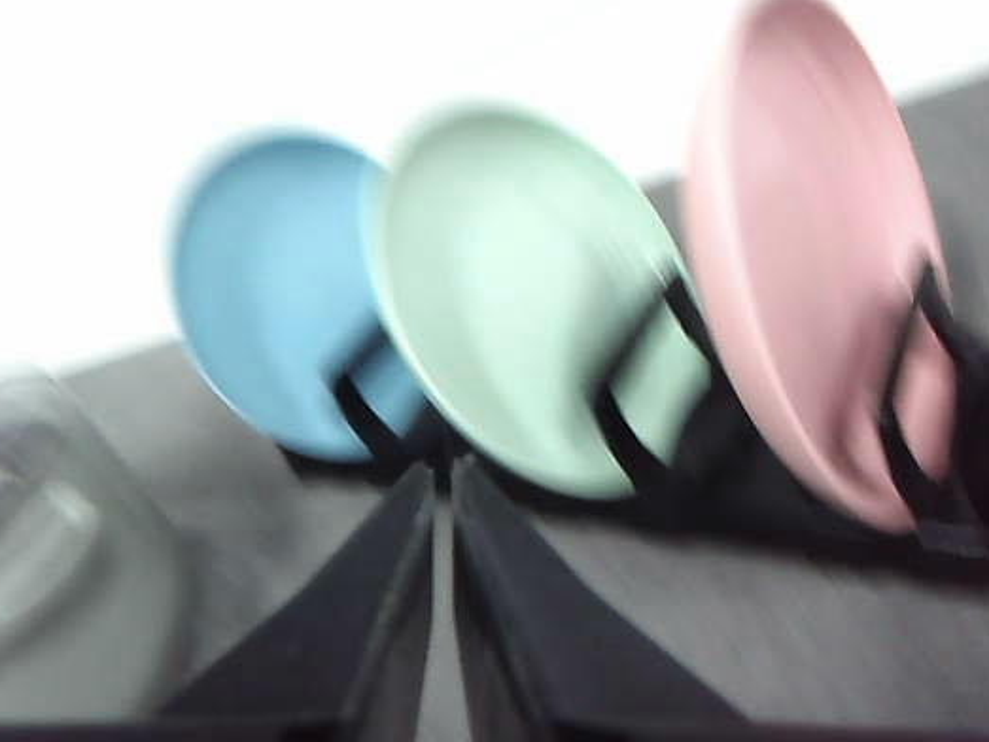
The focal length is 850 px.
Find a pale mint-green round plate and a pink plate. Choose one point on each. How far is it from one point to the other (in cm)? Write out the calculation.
Pale mint-green round plate: pixel (519, 250), depth ≈ 44.5 cm
Pink plate: pixel (808, 212), depth ≈ 36.9 cm
Difference across the image ≈ 11.8 cm
Depth difference = 44.5 - 36.9 = 7.6 cm
Straight-line distance = sqrt(difference across the image^2 + depth difference^2) = sqrt(11.8^2 + 7.6^2) = 14.0 cm
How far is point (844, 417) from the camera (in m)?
0.340
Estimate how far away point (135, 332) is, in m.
0.881
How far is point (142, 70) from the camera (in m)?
0.765
